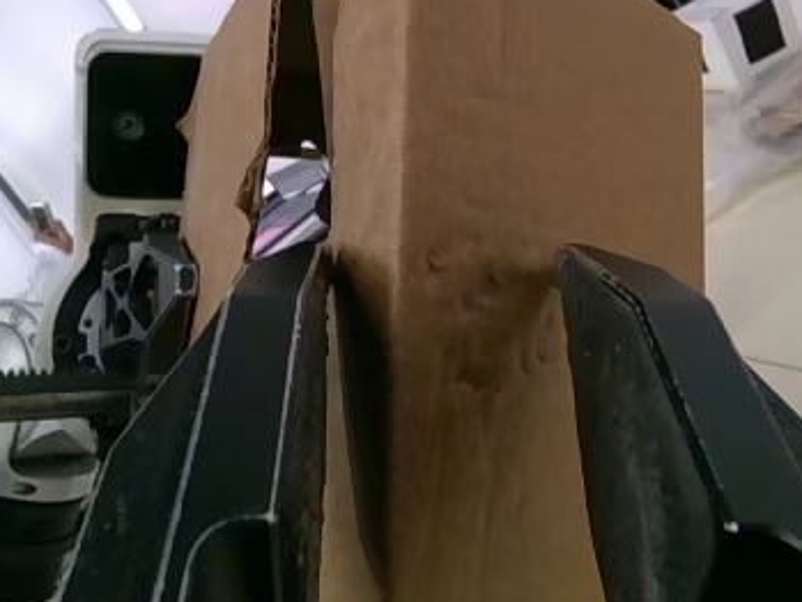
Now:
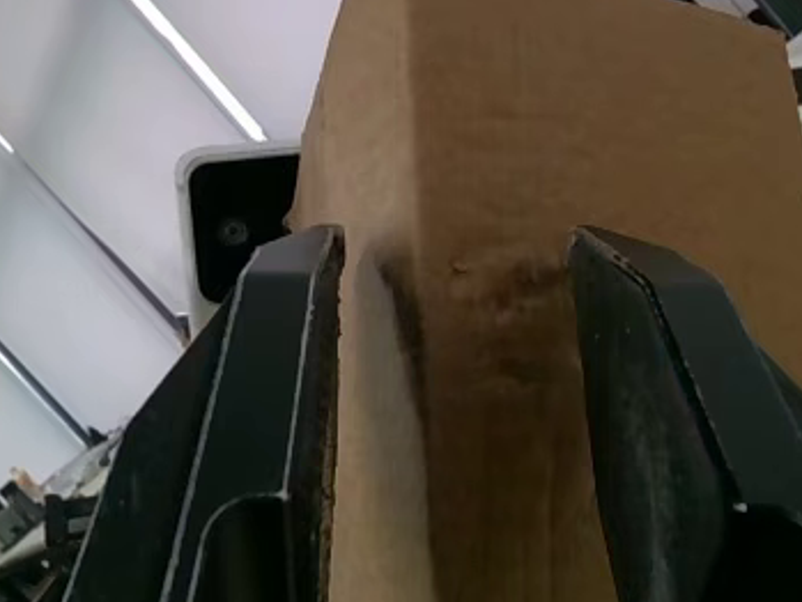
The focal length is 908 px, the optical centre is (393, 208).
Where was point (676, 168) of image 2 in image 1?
moved
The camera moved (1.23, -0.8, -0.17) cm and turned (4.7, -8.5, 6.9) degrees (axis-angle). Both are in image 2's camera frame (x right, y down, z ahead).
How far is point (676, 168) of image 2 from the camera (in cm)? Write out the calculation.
Same point in image 1: it moved, so can't triangulate
Depth ≈ 11.8 cm
